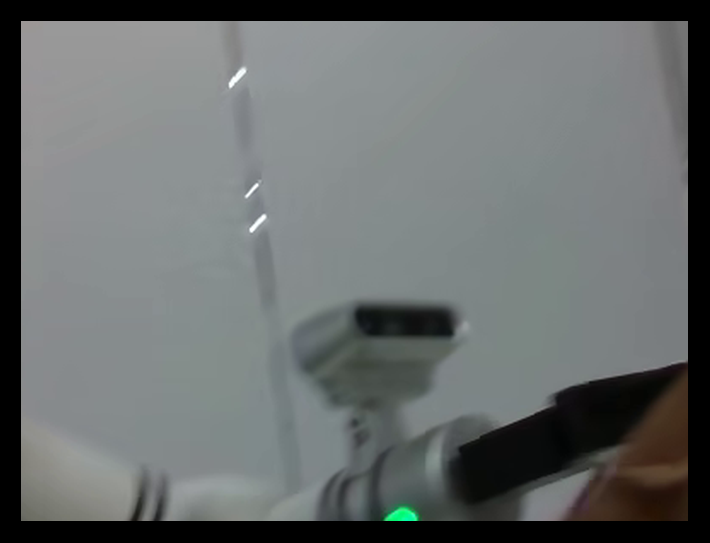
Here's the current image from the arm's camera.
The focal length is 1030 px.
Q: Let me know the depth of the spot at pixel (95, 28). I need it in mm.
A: 831 millimeters
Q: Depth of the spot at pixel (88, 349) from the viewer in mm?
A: 803 millimeters
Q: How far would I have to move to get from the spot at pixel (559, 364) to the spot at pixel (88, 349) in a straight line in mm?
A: 380 millimeters
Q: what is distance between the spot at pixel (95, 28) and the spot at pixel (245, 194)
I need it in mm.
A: 176 millimeters
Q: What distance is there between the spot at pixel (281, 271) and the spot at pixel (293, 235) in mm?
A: 31 millimeters
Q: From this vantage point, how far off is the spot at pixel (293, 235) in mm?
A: 840 millimeters
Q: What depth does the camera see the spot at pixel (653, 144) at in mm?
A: 899 millimeters
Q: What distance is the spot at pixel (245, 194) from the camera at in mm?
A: 837 millimeters
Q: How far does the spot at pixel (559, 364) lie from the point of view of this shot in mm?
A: 861 millimeters
